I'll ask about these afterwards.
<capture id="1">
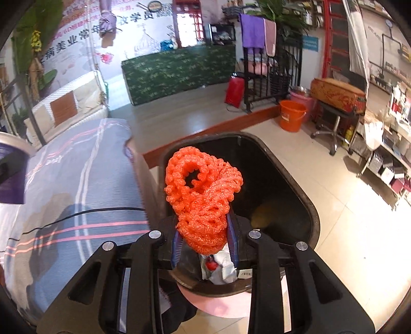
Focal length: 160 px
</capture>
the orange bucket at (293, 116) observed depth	4.2 ft.
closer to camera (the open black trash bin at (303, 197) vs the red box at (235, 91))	The open black trash bin.
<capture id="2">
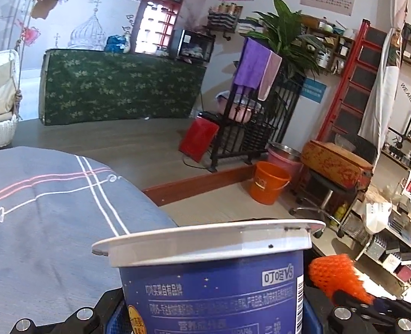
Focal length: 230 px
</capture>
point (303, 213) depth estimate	5.7 ft.
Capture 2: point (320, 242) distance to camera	4.7 ft.
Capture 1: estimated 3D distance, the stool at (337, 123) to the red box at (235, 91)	3.6 ft.
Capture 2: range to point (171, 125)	8.2 ft.
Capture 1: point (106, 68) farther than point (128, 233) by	5.2 ft.
